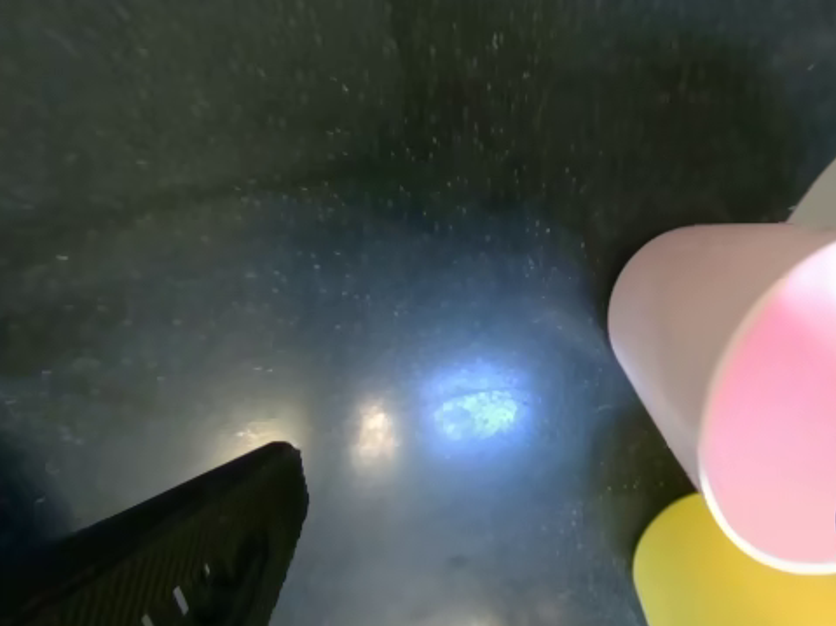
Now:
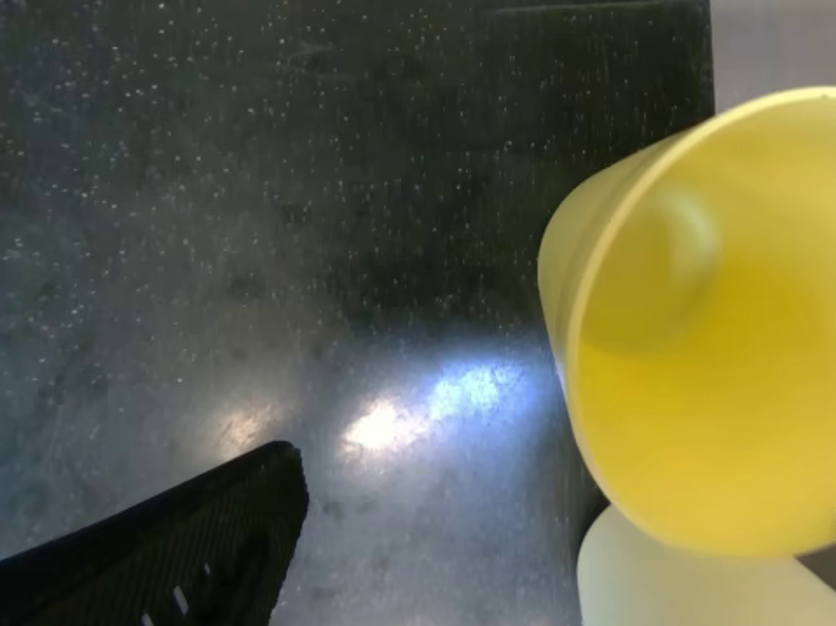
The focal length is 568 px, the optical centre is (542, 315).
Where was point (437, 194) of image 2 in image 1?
[551, 532]
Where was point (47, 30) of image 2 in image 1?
hidden
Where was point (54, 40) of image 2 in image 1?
hidden
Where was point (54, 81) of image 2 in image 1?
hidden
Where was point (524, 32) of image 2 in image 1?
[611, 410]
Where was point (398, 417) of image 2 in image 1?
out of view
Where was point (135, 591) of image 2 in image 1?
on the gripper
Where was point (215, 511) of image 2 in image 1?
on the gripper
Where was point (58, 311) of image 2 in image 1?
out of view
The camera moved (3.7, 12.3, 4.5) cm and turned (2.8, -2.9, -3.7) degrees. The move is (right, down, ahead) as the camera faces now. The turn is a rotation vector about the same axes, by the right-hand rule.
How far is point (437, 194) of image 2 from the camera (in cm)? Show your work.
Same point in image 1: (551, 532)
Lens distortion: small
Without the rotation = (551, 532) rotated by (-2.8, 2.9, 3.7) degrees = (565, 566)
Parallax in y = 566 - 194 = 372 px
Pixels from centre = 566 - 315 = 251 px
Depth = (focal length · move down - pixels from centre · move ahead) / parallax = (568 · 12.3 - 251 · 4.5) / 372 = (6986.4 - 1129.5) / 372 = 5856.9 / 372 = 15.7 cm
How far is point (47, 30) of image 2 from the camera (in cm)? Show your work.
Same point in image 1: hidden, so can't triangulate
Estimated depth ≈ 12.8 cm
